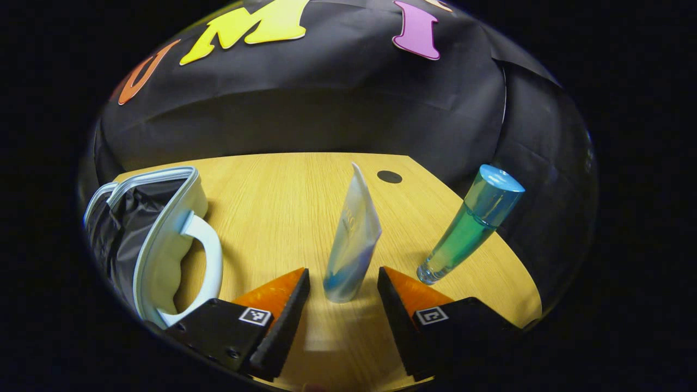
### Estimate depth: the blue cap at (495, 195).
Roughly 0.076 m from the viewpoint.

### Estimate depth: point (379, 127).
Roughly 0.385 m from the viewpoint.

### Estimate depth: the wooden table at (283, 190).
Roughly 0.261 m from the viewpoint.

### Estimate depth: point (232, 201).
Roughly 0.222 m from the viewpoint.

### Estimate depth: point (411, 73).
Roughly 0.291 m from the viewpoint.

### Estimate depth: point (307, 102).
Roughly 0.308 m from the viewpoint.

